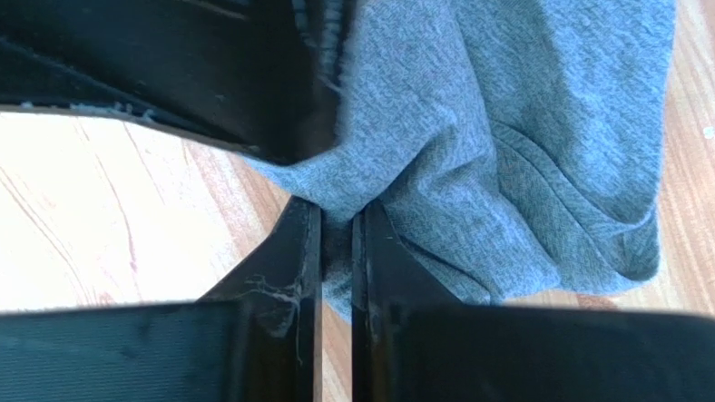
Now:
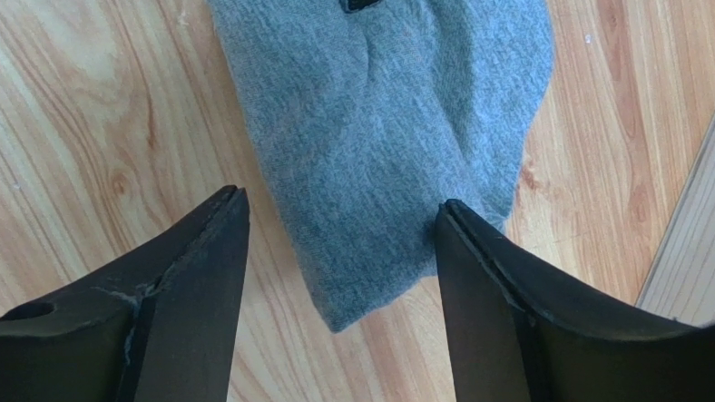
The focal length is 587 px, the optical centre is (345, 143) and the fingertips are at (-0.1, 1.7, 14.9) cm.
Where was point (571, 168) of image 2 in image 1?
[682, 299]
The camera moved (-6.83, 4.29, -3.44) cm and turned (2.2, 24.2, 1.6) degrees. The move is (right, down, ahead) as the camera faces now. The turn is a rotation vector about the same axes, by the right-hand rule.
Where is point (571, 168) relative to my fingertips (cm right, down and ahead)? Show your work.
Same point in image 1: (682, 299)
Lens distortion: small
Without the rotation = (682, 299) rotated by (-2.2, -24.2, -1.6) degrees = (409, 296)
Shift in x = 409 - 571 = -162 px
Pixels from centre = 409 - 345 = 64 px
Depth = (focal length × move right - pixels from centre × move ahead) / shift = (587 × (-6.83) - 64 × (-3.44)) / (-162) = (-4009.21 - (-220.16)) / (-162) = -3789.05 / (-162) = 23.4 cm
Right of the camera = (x - centre x) × depth / focal length = (571 - 345) × 23.4 / 587 = 9.0 cm
Down from the camera = (y - centre y) × depth / focal length = (168 - 143) × 23.4 / 587 = 1.0 cm
Offset = (right, down, depth) - fingertips = (9.0, 1.0, 23.4) - (-0.1, 1.7, 14.9) = (9.1, -0.7, 8.5) cm
Would closing now pinch that exact spot? no
